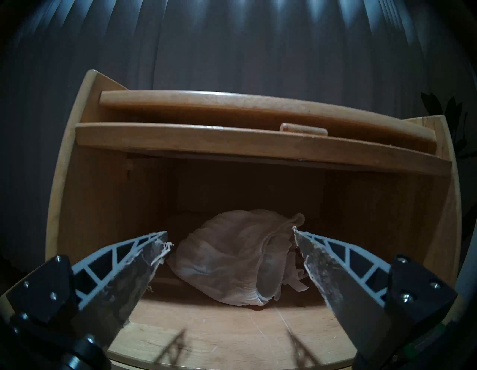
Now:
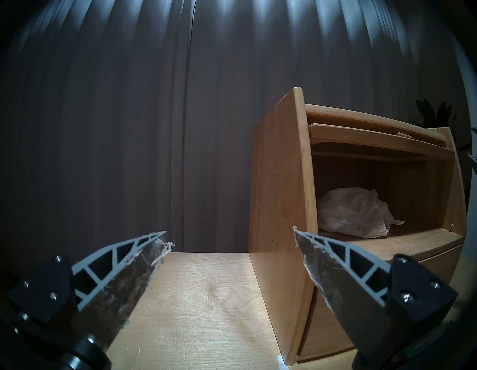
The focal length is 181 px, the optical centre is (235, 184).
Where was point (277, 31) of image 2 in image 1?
[257, 14]
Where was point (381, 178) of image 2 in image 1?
[341, 191]
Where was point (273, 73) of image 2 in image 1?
[250, 61]
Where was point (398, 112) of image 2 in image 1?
[401, 107]
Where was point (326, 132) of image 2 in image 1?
[96, 136]
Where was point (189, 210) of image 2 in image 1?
hidden
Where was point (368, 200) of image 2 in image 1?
[262, 234]
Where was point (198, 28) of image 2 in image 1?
[170, 16]
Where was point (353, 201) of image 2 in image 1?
[240, 234]
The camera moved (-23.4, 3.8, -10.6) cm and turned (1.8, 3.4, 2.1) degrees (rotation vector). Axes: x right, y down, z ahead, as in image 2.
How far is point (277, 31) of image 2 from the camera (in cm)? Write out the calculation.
Match in image 1: (257, 14)
Lens distortion: too large to triangulate
Depth by eye ≈ 104.9 cm
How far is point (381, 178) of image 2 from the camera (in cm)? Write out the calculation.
Match in image 1: (341, 191)
Lens distortion: too large to triangulate
Depth by eye ≈ 50.3 cm
